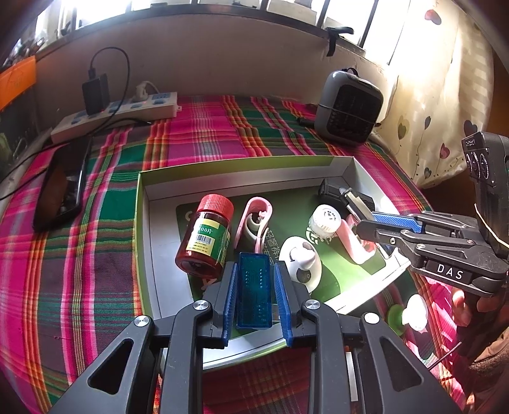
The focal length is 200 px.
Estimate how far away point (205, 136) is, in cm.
24.4
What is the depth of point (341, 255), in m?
0.17
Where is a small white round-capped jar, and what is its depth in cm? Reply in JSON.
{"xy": [324, 221], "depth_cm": 16.2}
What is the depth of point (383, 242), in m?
0.14
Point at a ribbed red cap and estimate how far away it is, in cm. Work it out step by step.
Position in the image: (216, 205)
Endpoints: (200, 201), (233, 210)
Apparent size = √((233 − 200)² + (210 − 201)²) = 34 px
Actual size ≈ 2.5 cm
Depth = focal length × actual size / apparent size = 200 × 2.5 / 34 = 14.7 cm
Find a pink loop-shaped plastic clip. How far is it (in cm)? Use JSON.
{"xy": [254, 223], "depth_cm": 15.2}
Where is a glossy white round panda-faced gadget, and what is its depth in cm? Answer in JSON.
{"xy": [301, 261], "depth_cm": 12.7}
